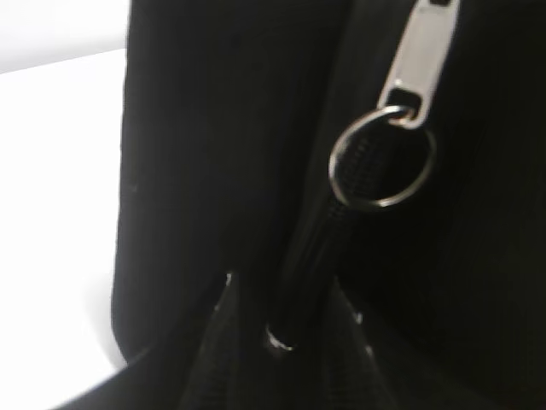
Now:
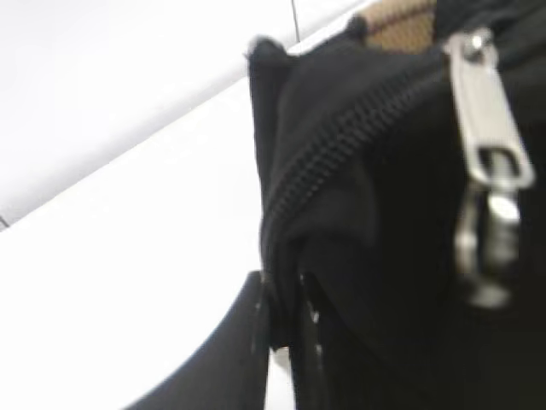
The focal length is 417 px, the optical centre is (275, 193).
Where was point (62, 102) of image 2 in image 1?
out of view
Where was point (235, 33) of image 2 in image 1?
out of view
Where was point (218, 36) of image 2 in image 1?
out of view
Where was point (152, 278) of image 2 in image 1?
out of view
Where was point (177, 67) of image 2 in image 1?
out of view
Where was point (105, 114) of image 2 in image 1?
out of view
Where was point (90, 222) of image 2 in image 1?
out of view
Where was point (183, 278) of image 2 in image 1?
out of view
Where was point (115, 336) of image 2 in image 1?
out of view
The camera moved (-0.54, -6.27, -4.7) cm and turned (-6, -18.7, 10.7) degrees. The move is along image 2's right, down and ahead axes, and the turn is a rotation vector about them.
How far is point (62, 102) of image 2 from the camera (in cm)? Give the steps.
Same point in image 1: out of view, so can't triangulate
Depth by eye ≈ 39.3 cm
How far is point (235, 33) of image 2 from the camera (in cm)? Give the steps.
Same point in image 1: out of view, so can't triangulate
Depth by eye ≈ 49.7 cm
